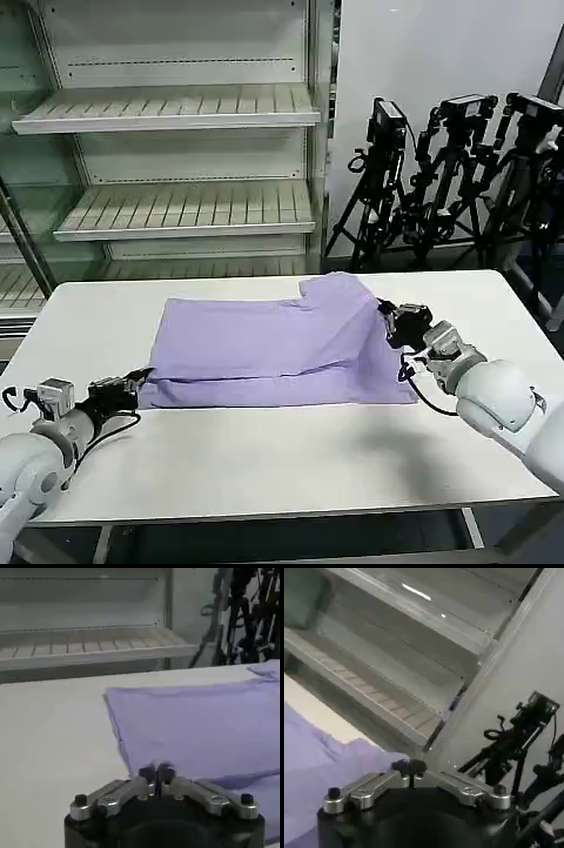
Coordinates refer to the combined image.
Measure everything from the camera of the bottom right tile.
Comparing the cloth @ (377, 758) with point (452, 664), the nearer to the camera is the cloth @ (377, 758).
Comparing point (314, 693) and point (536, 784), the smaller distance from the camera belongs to point (536, 784).
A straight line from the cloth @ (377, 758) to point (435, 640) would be 874 mm long.
